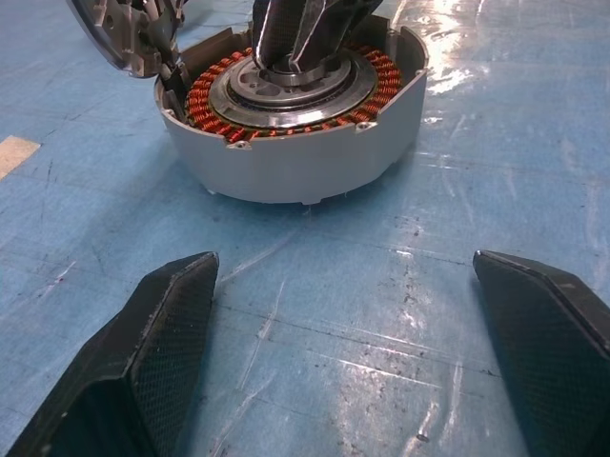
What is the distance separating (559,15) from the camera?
0.690 feet

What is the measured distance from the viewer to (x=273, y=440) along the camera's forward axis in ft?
0.278

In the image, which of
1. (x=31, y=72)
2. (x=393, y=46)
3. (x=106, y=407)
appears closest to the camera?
(x=106, y=407)

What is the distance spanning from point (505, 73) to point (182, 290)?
177 millimetres

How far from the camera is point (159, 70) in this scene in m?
0.128

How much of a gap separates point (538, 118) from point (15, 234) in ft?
0.679

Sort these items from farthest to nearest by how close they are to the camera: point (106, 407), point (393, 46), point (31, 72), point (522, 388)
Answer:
point (31, 72)
point (393, 46)
point (522, 388)
point (106, 407)

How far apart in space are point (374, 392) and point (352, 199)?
0.213 ft

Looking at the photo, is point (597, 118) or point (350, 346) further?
point (597, 118)

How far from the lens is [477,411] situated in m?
0.084

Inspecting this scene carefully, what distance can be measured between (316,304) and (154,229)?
64mm

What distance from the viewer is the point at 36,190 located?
15.2 centimetres

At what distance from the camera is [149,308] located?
0.070 meters

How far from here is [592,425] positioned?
0.060m

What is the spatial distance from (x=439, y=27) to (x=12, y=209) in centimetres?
23.3

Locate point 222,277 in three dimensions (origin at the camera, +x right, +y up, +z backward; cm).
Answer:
(-2.6, -1.4, -11.5)

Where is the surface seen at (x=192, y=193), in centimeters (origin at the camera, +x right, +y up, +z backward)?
(-4.3, 1.4, -14.1)

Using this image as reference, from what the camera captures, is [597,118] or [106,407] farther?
[597,118]

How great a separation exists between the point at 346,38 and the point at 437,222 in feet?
0.228

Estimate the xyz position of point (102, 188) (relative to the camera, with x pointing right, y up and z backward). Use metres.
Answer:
(-0.081, 0.017, -0.149)

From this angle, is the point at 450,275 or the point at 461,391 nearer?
the point at 461,391

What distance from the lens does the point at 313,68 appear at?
122 mm

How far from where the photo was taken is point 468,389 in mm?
88
